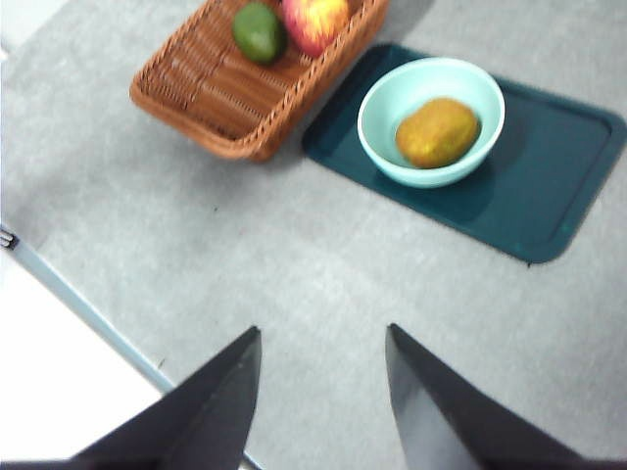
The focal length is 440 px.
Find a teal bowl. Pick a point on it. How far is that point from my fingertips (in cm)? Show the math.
Where the fingertips would meet: pixel (324, 339), depth ≈ 12.3 cm
Teal bowl: pixel (392, 98), depth ≈ 41.4 cm
Ahead = object depth - fingertip depth = 41.4 - 12.3 = 29.1 cm
Right of the fingertips ≈ 6.6 cm
Down from the fingertips ≈ -15.6 cm
Total distance = sqrt(ahead^2 + right^2 + down^2) = sqrt(29.1^2 + 6.6^2 + (-15.6)^2) = 33.7 cm
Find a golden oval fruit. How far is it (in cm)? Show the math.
Location: (438, 132)
Opposite edges: (405, 157), (472, 109)
Apparent span = sqrt((472 - 405)^2 + (157 - 109)^2) = 82 px
Physical span ≈ 7.0 cm
Distance = focal length * physical span / apparent span = 440 * 7.0 / 82 = 37.6 cm
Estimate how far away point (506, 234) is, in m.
0.370
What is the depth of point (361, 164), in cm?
43.6
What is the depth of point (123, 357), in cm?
41.6
